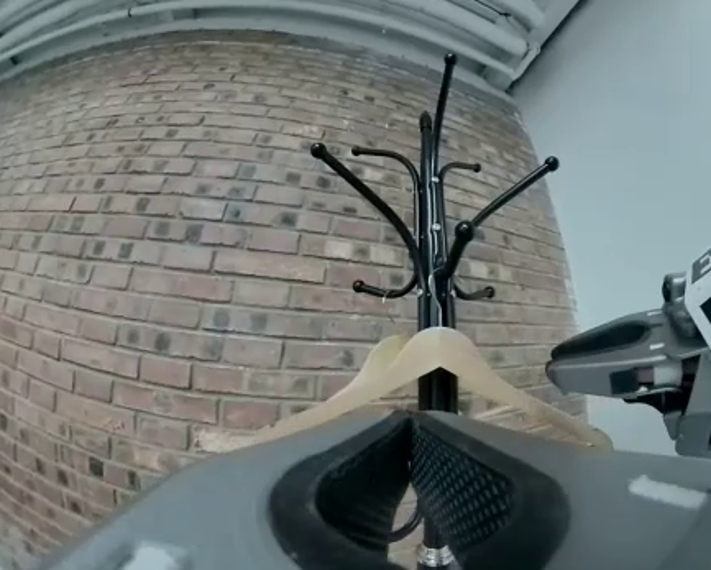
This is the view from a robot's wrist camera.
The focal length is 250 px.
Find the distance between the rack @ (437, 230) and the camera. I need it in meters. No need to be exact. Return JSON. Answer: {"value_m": 0.34}
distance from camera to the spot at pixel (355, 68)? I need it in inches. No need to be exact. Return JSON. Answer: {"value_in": 31}
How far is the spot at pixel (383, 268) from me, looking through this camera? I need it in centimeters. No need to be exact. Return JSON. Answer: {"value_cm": 55}
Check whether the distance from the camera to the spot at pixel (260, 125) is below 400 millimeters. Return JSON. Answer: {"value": false}
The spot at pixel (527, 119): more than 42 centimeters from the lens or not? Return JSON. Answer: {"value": true}
